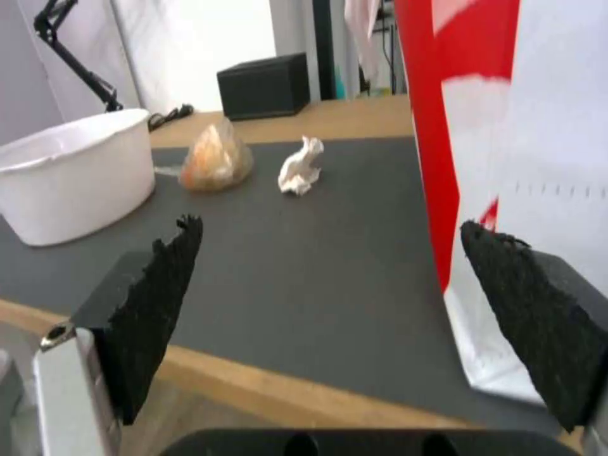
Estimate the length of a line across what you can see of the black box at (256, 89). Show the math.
Physical size ≈ 22.5 cm
Edges: (221, 95), (307, 82)
Size in pixels = √((307 - 221)² + (95 - 82)²) = 87 px
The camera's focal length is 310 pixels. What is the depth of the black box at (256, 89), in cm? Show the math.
Distance from the camera = focal length × physical size / size in pixels = 310 × 22.5 / 87 = 80.2 cm
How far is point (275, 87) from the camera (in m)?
0.736
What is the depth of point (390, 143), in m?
0.509
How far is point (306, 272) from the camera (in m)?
0.305
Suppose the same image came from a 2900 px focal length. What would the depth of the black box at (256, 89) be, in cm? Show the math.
Distance from the camera = focal length × physical size / size in pixels = 2900 × 22.5 / 87 = 750.0 cm
